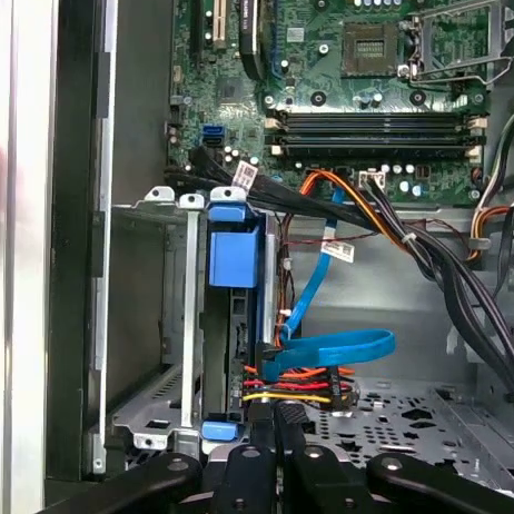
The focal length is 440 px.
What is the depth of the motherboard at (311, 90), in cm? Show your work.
Real size ≈ 24.6 cm
Endpoints: (171, 88), (487, 94)
Size in the image = √((487 − 171)² + (94 − 88)²) = 316 px
Distance from the camera = focal length × real size / size in the image = 440 × 24.6 / 316 = 34.3 cm
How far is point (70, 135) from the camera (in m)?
0.207
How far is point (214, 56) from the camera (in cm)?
35.4
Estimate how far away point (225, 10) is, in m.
0.343
